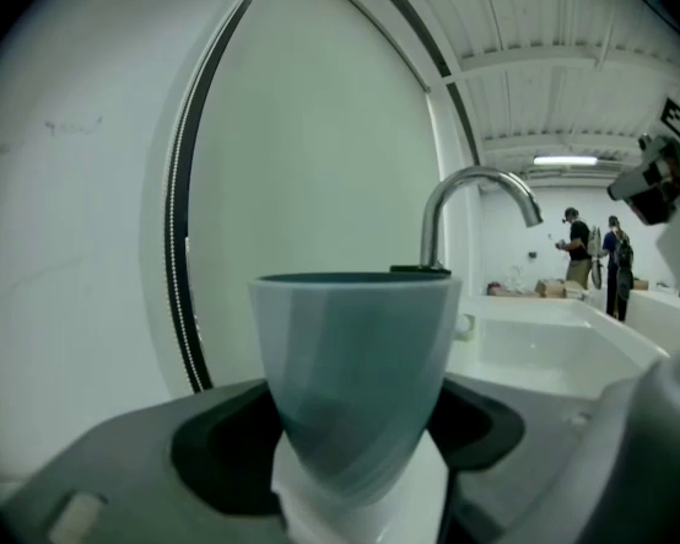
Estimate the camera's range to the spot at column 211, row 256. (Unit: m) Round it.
Roughly 0.21 m from the viewpoint.
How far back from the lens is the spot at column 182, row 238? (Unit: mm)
It's about 187 mm away.
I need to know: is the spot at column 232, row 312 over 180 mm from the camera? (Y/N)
Y
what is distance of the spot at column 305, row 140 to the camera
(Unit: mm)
Approximately 322 mm.
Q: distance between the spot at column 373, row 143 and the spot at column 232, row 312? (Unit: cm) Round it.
They're about 59 cm apart.
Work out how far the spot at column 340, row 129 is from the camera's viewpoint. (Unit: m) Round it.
0.40 m.
